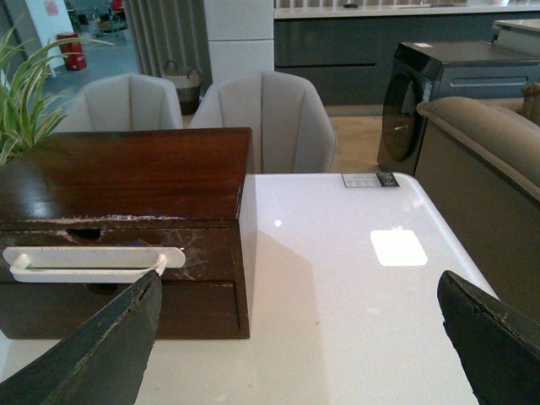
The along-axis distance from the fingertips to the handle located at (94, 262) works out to 221 millimetres.
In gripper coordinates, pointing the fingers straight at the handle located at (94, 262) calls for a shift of 210 millimetres left and 177 millimetres down.
